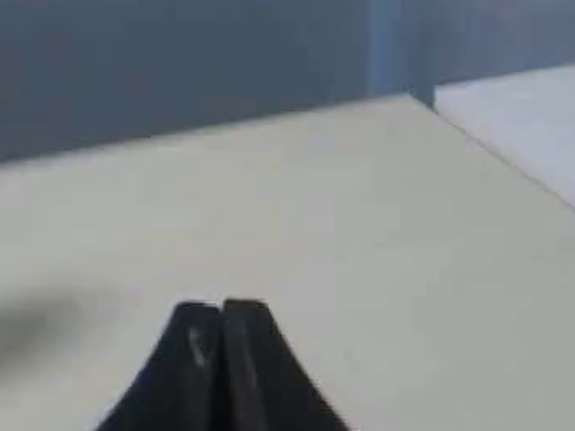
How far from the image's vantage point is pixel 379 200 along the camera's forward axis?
0.581 metres

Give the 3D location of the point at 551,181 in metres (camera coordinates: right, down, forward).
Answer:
(0.194, -0.026, 0.615)

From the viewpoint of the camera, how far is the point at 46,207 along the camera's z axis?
0.590m

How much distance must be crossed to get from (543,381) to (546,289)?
7.7cm

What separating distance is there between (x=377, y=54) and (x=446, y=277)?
0.430 metres

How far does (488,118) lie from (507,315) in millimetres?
260

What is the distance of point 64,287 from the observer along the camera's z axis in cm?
50.6

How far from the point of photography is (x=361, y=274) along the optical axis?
1.668 ft

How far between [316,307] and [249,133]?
24.2 centimetres

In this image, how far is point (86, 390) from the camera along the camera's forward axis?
0.430 m

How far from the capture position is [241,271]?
51.4 cm

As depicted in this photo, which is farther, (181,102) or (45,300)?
(181,102)

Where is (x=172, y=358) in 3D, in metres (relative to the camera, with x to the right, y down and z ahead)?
(-0.014, 0.017, 0.097)

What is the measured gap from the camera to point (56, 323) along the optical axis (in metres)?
0.477

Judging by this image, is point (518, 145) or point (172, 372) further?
point (518, 145)

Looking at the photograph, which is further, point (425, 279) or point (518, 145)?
point (518, 145)

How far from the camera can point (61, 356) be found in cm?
45.2

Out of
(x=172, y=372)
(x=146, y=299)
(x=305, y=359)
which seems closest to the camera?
(x=172, y=372)

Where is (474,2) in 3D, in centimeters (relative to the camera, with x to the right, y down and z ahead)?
(20.0, -22.9, 87.1)

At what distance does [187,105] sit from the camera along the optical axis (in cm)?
82.5

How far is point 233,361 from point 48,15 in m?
0.702

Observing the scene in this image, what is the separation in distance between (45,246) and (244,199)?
14.5 cm

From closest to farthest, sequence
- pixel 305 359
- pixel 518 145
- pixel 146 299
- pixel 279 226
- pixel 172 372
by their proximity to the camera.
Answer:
pixel 172 372 < pixel 305 359 < pixel 146 299 < pixel 279 226 < pixel 518 145
